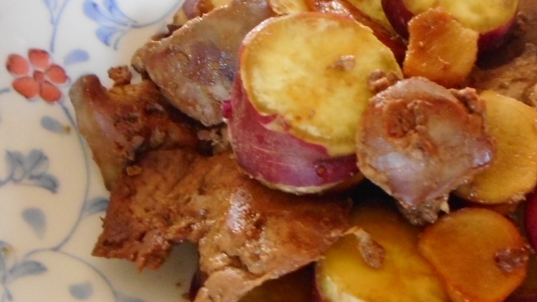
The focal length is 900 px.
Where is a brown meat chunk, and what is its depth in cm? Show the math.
Position in the image: (216, 223)
Edges: (108, 207), (338, 236)
Apparent size = sqrt((338 - 108)**2 + (236 - 207)**2) = 232 px
Real size ~ 5.9 cm
Depth = focal length * real size / apparent size = 900 * 5.9 / 232 = 22.9 cm
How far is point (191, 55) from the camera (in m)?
0.241
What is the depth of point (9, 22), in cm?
24.8
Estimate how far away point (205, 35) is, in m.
0.240
